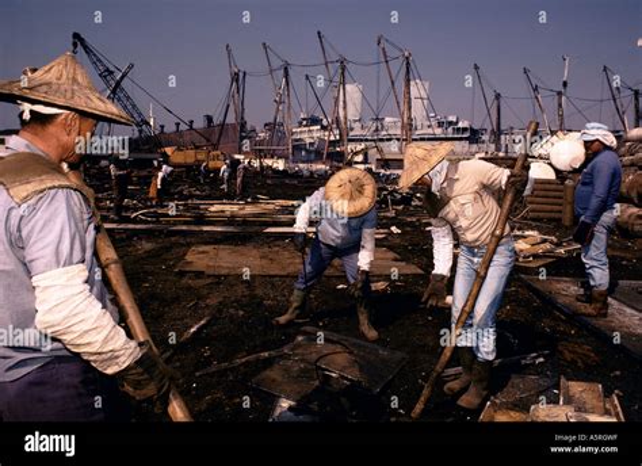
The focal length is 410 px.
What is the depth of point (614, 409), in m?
3.291
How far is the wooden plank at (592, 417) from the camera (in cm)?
291.6
